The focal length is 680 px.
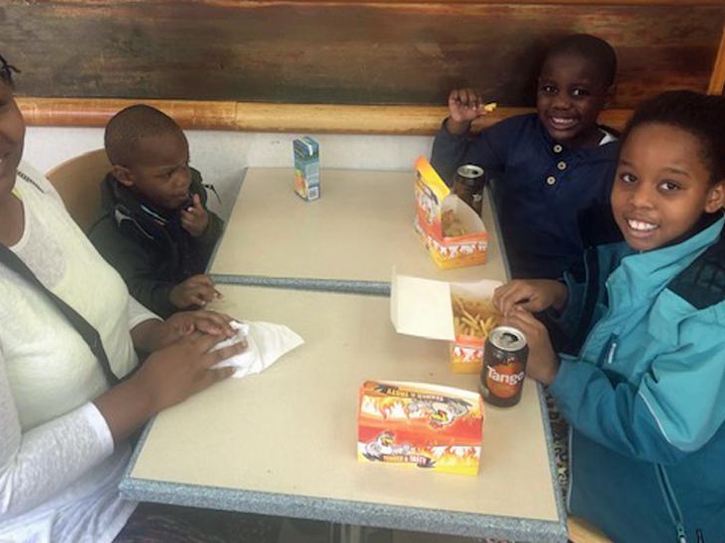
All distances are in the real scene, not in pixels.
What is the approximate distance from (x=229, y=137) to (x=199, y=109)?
13 cm

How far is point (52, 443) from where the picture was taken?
1051 mm

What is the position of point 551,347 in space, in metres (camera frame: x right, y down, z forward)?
(0.35, 0.14, 1.28)

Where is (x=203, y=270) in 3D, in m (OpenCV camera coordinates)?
(-0.45, 0.00, 1.92)

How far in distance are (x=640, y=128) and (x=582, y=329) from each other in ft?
1.52

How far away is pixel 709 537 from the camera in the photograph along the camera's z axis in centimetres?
130

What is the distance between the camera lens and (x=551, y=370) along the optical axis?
126 cm

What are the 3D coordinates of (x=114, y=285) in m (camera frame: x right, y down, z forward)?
(-0.49, 0.03, 1.33)

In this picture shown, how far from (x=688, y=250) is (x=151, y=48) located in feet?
4.96

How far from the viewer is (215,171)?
85.6 inches

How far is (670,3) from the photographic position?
6.12 ft

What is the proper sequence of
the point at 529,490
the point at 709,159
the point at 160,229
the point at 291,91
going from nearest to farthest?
the point at 529,490 < the point at 709,159 < the point at 160,229 < the point at 291,91

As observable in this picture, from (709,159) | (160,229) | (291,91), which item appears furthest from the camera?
(291,91)

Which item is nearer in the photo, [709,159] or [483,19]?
[709,159]

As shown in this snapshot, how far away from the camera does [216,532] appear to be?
130 cm

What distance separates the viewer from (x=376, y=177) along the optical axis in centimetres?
205

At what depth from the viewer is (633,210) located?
1.32 m

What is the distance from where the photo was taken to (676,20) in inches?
74.5

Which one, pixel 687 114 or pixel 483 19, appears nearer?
pixel 687 114

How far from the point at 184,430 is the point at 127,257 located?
64 cm

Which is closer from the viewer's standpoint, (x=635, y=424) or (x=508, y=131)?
(x=635, y=424)

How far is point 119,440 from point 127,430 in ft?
0.13

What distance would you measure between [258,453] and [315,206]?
0.89m
